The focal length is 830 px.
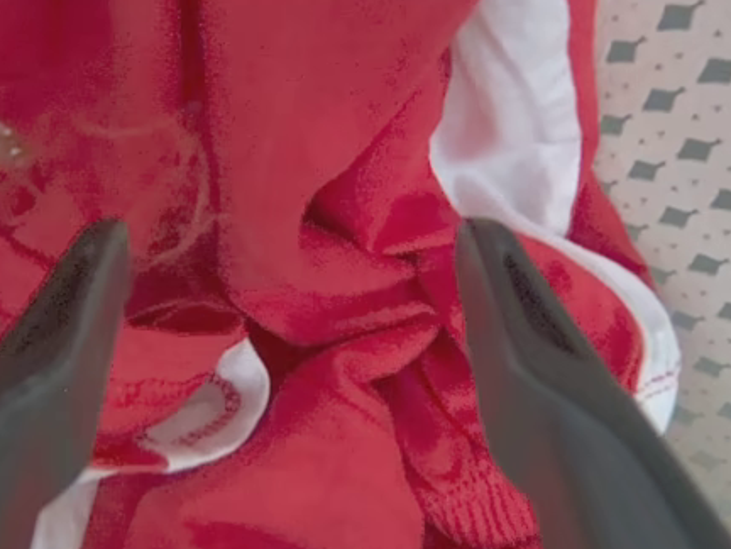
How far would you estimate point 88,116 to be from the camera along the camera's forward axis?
96 mm

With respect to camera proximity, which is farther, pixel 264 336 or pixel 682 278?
pixel 682 278

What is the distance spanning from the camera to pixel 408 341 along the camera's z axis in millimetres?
170

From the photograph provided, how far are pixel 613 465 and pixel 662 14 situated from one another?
0.344 feet

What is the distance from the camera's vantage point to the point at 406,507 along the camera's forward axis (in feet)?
0.535

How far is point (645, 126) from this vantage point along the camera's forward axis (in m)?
0.173

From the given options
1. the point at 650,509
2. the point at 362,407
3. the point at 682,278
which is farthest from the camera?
the point at 682,278

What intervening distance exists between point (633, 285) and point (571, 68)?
54 mm

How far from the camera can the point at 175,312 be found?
149 mm

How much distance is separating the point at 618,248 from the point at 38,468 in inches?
5.80

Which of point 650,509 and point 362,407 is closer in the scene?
point 650,509

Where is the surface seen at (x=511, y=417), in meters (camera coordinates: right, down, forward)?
(0.016, 0.015, 0.091)

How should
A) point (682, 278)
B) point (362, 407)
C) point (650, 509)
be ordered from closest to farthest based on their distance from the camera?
point (650, 509) < point (362, 407) < point (682, 278)

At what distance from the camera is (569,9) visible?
0.464 feet

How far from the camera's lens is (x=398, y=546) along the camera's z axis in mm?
162

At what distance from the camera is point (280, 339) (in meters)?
0.167

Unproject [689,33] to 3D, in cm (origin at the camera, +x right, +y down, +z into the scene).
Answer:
(6.0, -4.4, 15.2)

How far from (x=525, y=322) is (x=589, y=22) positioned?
0.260ft

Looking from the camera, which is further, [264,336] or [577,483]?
[264,336]

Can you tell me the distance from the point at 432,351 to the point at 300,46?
0.091 meters

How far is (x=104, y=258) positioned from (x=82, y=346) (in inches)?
0.55

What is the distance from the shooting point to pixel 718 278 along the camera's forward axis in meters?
0.183

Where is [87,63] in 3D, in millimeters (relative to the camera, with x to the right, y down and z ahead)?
(-32, -24, 89)
